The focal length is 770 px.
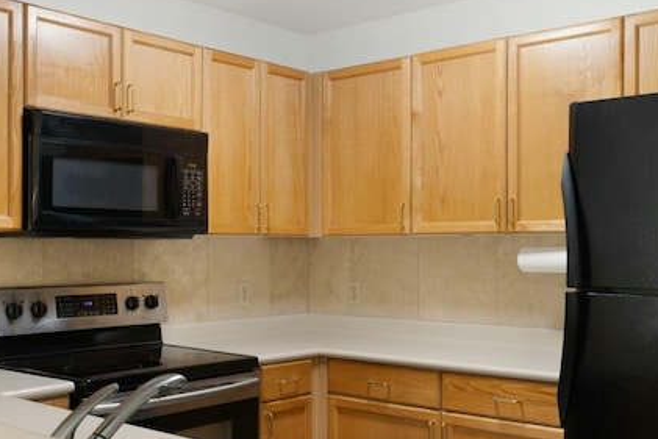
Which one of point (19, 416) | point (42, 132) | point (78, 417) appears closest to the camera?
point (78, 417)

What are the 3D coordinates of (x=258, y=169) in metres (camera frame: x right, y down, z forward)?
(-0.31, -0.22, 3.38)

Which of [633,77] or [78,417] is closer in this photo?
[78,417]

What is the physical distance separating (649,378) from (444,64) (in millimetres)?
1748

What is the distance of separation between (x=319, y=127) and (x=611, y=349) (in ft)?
6.72

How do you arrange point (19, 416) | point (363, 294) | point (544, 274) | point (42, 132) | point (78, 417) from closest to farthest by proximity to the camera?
1. point (78, 417)
2. point (19, 416)
3. point (42, 132)
4. point (544, 274)
5. point (363, 294)

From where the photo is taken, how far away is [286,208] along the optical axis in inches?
137

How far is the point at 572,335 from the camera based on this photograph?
6.23 feet

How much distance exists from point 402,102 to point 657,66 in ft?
3.42

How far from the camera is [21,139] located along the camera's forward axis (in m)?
2.59

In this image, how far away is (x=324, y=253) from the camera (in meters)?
3.97

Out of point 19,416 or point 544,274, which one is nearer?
point 19,416

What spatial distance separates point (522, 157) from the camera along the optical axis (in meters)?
2.91

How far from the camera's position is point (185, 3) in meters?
3.19

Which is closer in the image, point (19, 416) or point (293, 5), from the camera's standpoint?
point (19, 416)

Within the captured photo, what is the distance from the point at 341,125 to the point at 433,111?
497mm

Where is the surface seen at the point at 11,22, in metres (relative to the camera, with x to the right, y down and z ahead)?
(-1.04, -0.64, 2.58)

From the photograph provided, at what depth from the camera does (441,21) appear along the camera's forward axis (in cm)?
325

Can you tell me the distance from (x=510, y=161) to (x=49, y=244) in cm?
179

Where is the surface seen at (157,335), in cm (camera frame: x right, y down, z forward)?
(-72, 48, 322)

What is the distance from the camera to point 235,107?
10.8 ft

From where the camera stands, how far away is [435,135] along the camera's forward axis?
318 cm

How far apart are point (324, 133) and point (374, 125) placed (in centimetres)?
28
